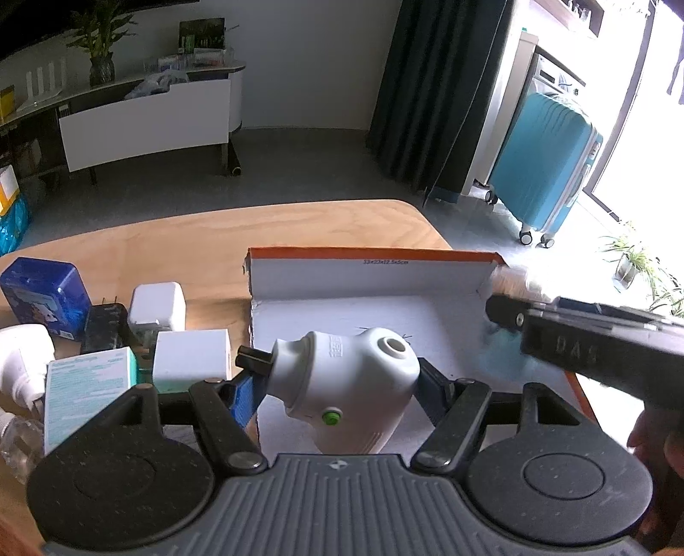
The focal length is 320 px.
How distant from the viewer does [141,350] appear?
0.578ft

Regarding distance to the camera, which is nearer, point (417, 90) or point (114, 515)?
point (114, 515)

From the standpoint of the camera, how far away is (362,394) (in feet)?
0.380

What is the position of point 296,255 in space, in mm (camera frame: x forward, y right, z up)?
(214, -31, 30)

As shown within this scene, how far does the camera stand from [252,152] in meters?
1.137

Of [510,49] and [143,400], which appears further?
[510,49]

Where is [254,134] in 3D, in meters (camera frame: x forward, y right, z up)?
(1.250, -0.389, 0.731)

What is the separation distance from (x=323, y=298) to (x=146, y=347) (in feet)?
0.430

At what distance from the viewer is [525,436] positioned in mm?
63

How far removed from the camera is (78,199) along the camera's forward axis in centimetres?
82.8

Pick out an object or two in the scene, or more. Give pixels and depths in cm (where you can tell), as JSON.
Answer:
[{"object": "orange-edged cardboard box", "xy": [368, 257], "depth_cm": 22.7}, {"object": "blue tin", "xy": [45, 295]}, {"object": "wooden desk", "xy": [214, 240], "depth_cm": 27.4}, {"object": "black adapter", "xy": [105, 327], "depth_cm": 17.1}]

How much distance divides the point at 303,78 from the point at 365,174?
487mm

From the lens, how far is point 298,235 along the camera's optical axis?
0.296 meters

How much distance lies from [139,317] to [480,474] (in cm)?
19.8

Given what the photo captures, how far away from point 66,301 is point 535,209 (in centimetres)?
121.3

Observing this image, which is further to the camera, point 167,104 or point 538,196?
point 538,196

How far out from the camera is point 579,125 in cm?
70.8

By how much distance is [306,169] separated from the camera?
1.107m
